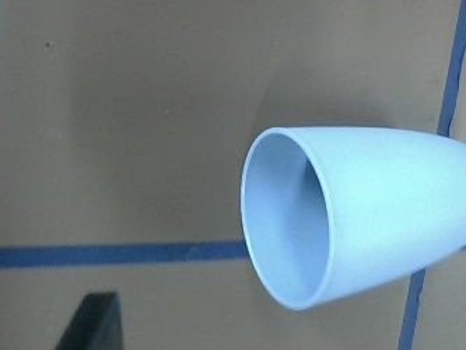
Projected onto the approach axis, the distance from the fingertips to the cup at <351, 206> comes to 10.3 cm.
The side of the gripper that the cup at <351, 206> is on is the right.
